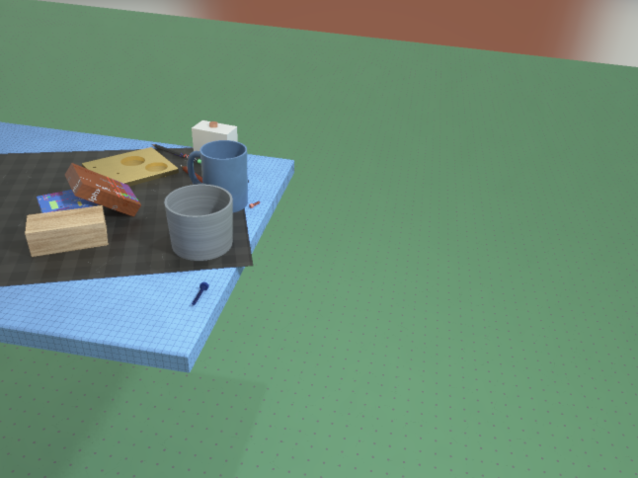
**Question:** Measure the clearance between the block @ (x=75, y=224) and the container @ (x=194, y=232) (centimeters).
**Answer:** Approximately 8.7 cm.

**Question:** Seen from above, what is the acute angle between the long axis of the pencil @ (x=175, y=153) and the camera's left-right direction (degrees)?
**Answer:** Approximately 32°.

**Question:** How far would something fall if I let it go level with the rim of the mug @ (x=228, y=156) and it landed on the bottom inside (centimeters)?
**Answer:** Approximately 9.3 cm.

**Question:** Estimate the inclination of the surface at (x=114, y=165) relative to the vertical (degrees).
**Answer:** Approximately 90°.

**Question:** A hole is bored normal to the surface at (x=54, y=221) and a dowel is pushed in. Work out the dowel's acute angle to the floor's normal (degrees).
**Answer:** Approximately 0°.

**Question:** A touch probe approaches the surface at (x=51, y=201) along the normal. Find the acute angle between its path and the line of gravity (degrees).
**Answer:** Approximately 0°.

